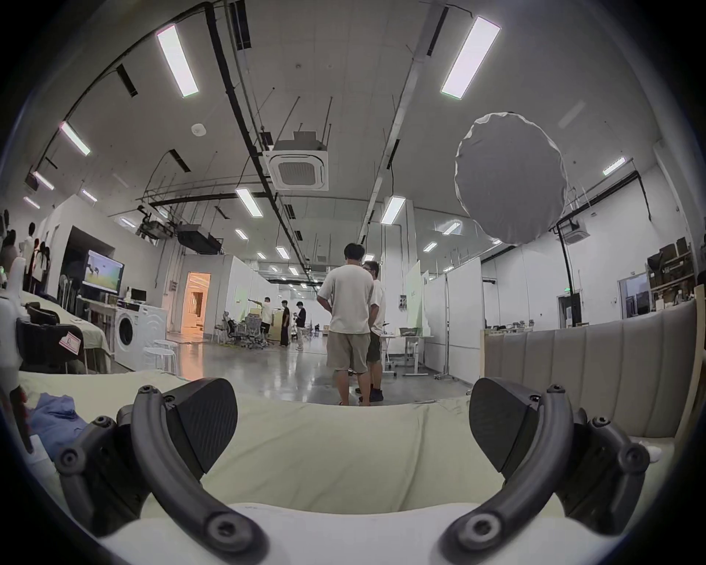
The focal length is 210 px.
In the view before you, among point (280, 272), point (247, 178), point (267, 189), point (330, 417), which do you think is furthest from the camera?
point (280, 272)

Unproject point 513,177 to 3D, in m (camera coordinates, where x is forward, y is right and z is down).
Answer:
(0.896, 0.948, -0.622)

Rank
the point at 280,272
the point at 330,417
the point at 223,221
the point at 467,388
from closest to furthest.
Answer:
the point at 330,417 → the point at 467,388 → the point at 223,221 → the point at 280,272

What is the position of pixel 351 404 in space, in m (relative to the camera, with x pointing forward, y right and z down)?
(1.990, -0.012, 1.295)

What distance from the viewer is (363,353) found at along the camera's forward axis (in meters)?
1.930

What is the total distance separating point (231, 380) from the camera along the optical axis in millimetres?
2369

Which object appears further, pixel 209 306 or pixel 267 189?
pixel 209 306

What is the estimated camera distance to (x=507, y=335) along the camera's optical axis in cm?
82.5

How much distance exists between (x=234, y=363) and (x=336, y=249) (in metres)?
5.348

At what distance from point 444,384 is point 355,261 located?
7.383ft

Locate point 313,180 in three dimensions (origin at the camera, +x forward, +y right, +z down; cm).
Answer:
(335.9, -68.5, -180.2)

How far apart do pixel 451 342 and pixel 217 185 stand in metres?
7.126

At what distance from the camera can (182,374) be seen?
6.818 ft

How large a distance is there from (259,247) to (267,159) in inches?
204.33

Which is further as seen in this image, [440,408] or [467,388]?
[467,388]

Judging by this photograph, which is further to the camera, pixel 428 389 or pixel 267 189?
pixel 267 189

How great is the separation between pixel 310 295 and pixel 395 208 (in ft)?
14.495

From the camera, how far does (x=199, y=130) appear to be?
193.9 cm

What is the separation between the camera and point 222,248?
21.912 ft

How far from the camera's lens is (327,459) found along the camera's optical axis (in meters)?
0.442

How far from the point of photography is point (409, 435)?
586 mm

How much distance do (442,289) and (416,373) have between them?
158.5cm

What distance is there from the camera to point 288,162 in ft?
9.507
